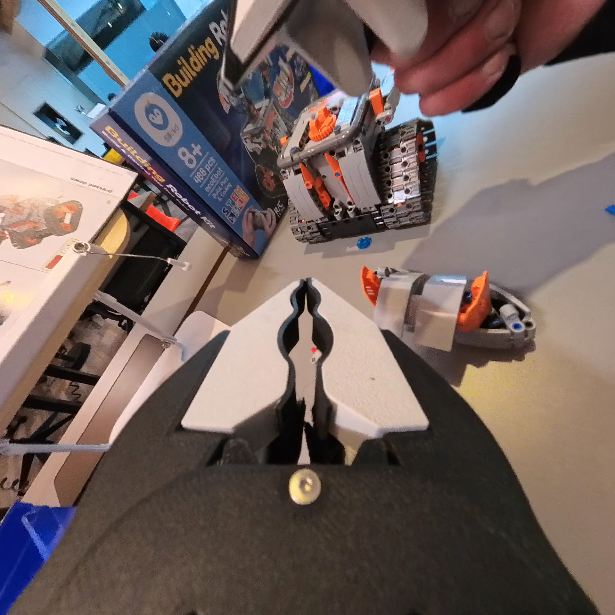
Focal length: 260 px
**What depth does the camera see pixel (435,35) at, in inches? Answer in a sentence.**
The z-distance from the camera to pixel (435,35) is 4.8in.

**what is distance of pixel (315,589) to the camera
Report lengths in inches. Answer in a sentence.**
From the lens, pixel (315,589) is about 1.5in away.

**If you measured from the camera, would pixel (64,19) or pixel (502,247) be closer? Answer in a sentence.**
In this photo, of pixel (64,19) and pixel (502,247), the one closer to the camera is pixel (502,247).

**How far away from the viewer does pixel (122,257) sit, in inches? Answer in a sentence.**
Relative to the camera, pixel (122,257) sits at a depth of 49.4in.

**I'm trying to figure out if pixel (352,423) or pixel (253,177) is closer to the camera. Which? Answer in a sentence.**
For pixel (352,423) versus pixel (253,177), closer to the camera is pixel (352,423).

